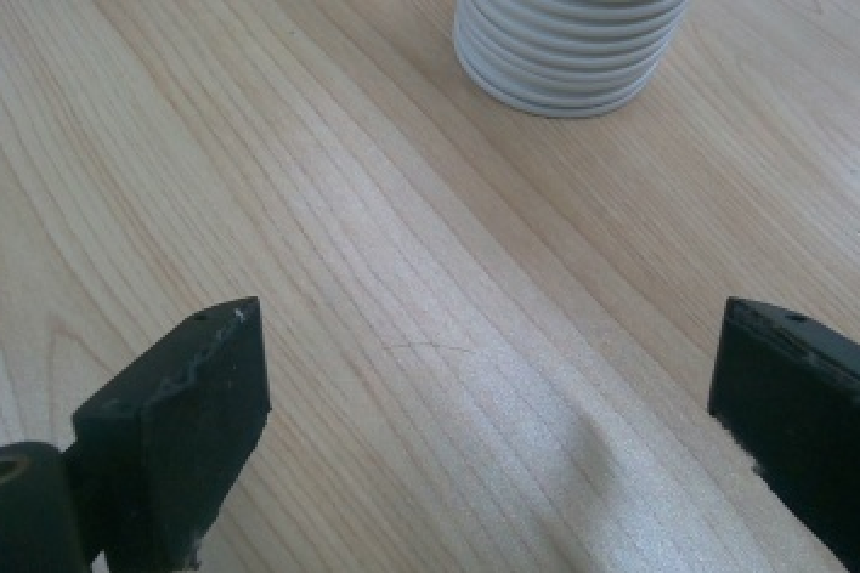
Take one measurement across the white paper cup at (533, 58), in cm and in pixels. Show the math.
Real span ≈ 6.3 cm
Edge pixels: (460, 58), (657, 58)
Apparent span = 657 − 460 = 197 px
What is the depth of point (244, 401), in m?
0.086
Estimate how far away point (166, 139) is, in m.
0.164
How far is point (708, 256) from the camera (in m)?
0.156
